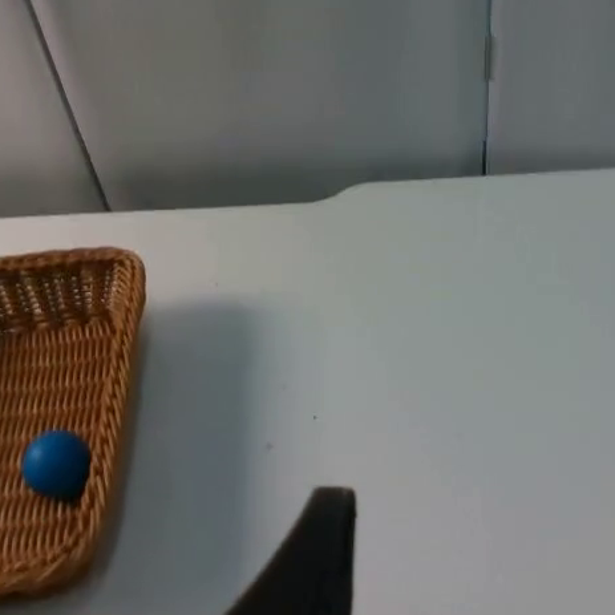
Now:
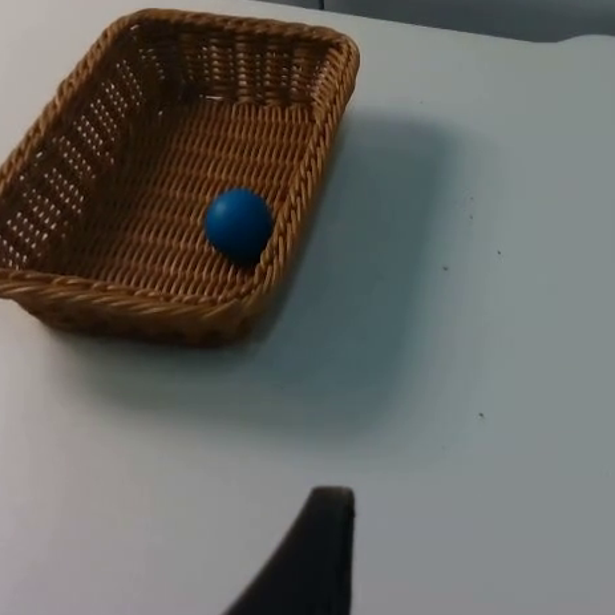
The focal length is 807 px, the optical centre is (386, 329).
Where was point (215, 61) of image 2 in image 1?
[6, 298]
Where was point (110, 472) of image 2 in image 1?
out of view
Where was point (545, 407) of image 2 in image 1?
[381, 560]
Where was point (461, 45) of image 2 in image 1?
[242, 219]
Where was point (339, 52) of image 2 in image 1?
[124, 268]
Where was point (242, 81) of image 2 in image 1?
[37, 310]
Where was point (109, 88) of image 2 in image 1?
out of view
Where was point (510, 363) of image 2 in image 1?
hidden
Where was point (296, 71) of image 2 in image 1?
[88, 289]
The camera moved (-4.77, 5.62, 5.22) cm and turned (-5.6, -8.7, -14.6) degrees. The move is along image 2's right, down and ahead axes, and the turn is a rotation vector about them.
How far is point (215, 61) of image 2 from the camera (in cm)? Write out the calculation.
Match in image 1: (6, 298)
Lens distortion: small
Corrected for the turn = (6, 298) rotated by (5.6, 8.7, 14.6) degrees = (170, 147)
Parallax in y = 147 - 61 = 86 px
Pixels from centre = 147 - 329 = -182 px
Depth = (focal length * move down - pixels from centre * move ahead) / parallax = (807 * 5.62 - (-182) * 5.22) / 86 = (4535.34 - (-950.04)) / 86 = 5485.38 / 86 = 63.8 cm
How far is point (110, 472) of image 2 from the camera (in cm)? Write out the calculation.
Match in image 1: out of view, so can't triangulate
Depth by eye: about 44.9 cm
